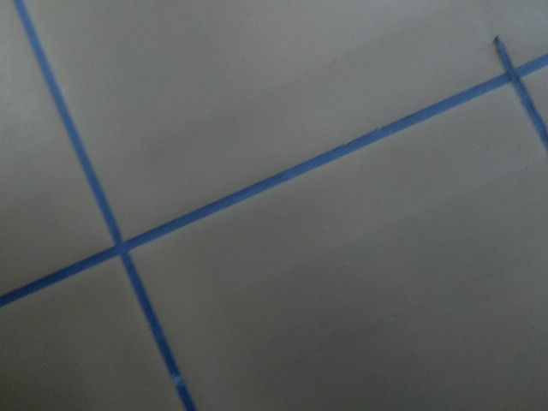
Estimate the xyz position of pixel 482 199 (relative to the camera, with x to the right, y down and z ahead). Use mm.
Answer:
(194, -7, 372)

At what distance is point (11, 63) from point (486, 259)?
0.485 m

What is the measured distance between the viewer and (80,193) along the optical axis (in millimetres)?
378

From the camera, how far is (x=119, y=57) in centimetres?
36.1

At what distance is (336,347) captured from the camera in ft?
1.290

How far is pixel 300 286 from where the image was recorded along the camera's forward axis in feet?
1.270

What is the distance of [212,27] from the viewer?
0.358m

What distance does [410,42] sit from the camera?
35.8 centimetres

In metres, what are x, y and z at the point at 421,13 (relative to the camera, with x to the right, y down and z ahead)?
(0.132, -0.174, 0.356)

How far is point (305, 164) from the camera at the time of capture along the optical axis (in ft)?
1.216

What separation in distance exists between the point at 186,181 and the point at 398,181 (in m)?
0.198

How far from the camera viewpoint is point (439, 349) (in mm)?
394

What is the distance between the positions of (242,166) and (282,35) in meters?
0.123

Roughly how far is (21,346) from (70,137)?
0.211 m

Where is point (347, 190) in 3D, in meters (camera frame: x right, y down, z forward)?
(0.068, -0.016, 0.373)

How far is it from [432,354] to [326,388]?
11.1cm

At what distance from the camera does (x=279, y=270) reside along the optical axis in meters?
0.385

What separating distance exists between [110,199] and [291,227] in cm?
17.1

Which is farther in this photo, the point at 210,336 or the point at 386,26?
the point at 210,336

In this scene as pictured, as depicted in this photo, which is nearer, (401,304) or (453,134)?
(453,134)

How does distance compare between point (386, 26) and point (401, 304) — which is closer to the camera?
point (386, 26)
